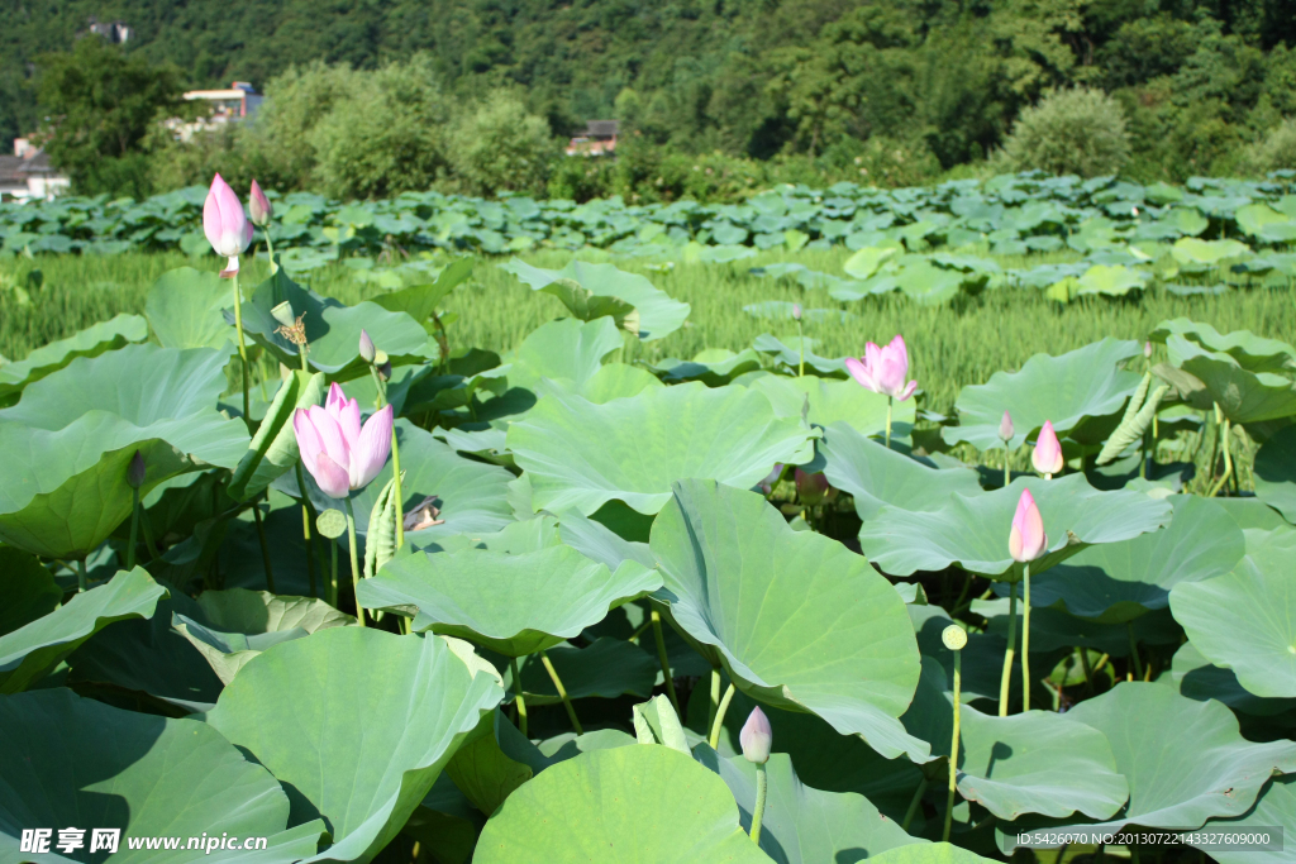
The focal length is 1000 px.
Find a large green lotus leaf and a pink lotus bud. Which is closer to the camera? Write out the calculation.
Large green lotus leaf: at (991, 526), depth ~ 178.8 cm
Pink lotus bud: at (342, 443), depth ~ 139.7 cm
Depths: 139.7 < 178.8
Closer: pink lotus bud
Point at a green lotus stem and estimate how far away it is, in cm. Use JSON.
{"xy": [954, 749], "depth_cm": 135.9}
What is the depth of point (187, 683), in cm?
142.5
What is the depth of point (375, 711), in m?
1.215
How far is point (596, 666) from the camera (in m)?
1.589
